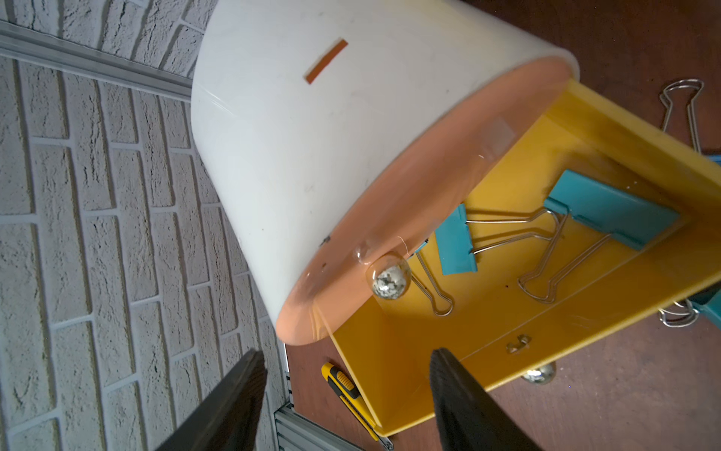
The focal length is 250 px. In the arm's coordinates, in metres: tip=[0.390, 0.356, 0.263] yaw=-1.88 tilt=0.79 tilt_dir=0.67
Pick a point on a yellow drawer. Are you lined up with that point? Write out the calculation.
Yellow drawer: at (477, 327)
Where the gripper would land if lowered vertically: (467, 279)
Error right in the image ≈ 0.008 m
Error up in the image ≈ -0.036 m
Image right, in the arm's axes = (cos(yaw), sin(yaw)) = (cos(-1.88), sin(-1.88)) = (-0.304, -0.953)
Image up, in the arm's axes = (-sin(yaw), cos(yaw)) = (0.953, -0.304)
Move = error right * image right + error up * image up = 0.008 * (-0.304, -0.953) + (-0.036) * (0.953, -0.304) = (-0.037, 0.003) m
Target = tip + move = (0.390, 0.356) + (-0.037, 0.003) = (0.353, 0.359) m
Length of the move = sqrt((-0.037)^2 + 0.003^2) = 0.037 m
Lined up (within 0.02 m)? 0.037 >= 0.02, so no
